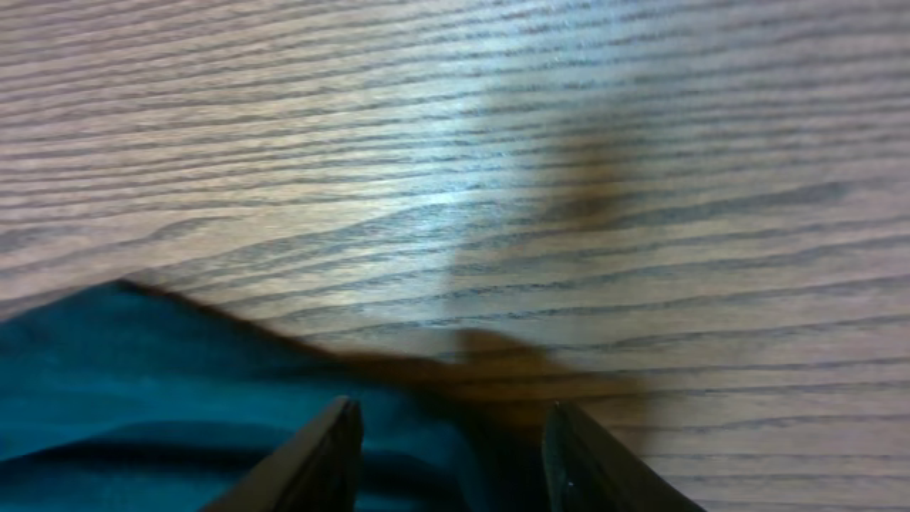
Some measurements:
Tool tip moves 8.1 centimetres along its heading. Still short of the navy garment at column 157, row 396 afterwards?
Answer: no
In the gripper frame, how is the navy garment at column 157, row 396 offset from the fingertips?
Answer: 10.6 centimetres to the left / 4.3 centimetres down / 5.6 centimetres forward
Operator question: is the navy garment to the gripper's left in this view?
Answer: yes
